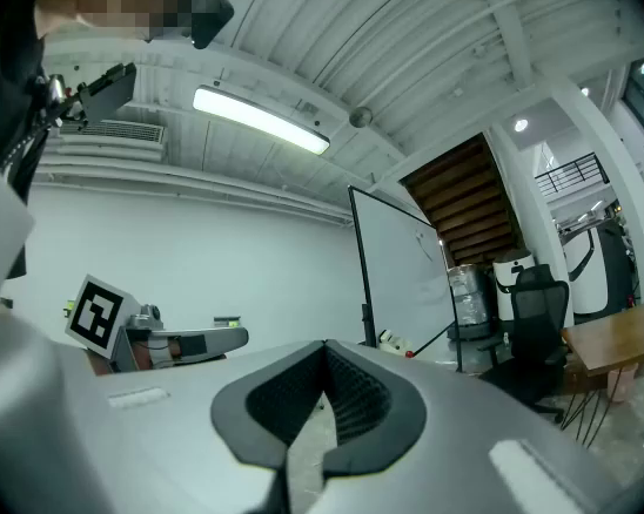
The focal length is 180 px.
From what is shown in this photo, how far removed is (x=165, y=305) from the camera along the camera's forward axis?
1513 millimetres

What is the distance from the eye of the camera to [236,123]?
1195mm

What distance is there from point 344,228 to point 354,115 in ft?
7.770

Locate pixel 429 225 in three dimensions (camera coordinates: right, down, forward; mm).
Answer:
(935, -270, 1390)

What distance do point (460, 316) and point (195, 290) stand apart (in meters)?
3.434

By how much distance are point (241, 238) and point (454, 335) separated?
3.264 meters

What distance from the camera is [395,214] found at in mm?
1051

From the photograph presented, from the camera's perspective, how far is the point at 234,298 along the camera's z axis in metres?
1.964

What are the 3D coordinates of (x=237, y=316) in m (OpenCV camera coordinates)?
(-0.982, 0.694, 1.914)

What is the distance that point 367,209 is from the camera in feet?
2.853

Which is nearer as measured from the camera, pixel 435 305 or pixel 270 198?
pixel 435 305

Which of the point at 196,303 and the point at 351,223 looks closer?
the point at 196,303

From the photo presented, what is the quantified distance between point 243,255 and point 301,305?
1.036 meters

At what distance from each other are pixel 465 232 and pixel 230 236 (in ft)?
11.928

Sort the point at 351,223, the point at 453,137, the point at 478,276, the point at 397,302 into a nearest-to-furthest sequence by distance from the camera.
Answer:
1. the point at 397,302
2. the point at 453,137
3. the point at 478,276
4. the point at 351,223

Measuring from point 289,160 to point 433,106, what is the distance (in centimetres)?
173.5

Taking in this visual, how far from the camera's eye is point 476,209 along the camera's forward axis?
2.187 meters

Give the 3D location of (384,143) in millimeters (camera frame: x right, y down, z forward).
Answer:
(665, -1206, 1633)

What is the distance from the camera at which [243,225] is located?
2.326 meters

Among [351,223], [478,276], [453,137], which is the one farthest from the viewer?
[351,223]

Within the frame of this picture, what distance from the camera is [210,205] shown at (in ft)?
7.013

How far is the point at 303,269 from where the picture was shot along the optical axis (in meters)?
2.640

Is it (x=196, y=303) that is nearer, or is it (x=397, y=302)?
(x=397, y=302)
